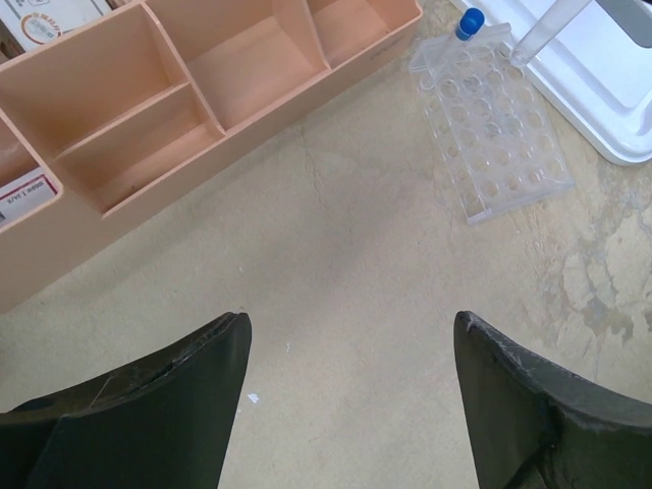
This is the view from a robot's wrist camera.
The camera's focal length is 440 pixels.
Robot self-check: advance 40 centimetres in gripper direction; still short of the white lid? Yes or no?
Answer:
No
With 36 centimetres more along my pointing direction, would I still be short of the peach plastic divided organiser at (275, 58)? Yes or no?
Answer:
No
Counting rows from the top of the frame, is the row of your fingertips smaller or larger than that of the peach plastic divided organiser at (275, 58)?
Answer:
Larger
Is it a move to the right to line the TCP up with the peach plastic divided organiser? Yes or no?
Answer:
No
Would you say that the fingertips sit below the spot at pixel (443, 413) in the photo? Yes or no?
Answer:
No
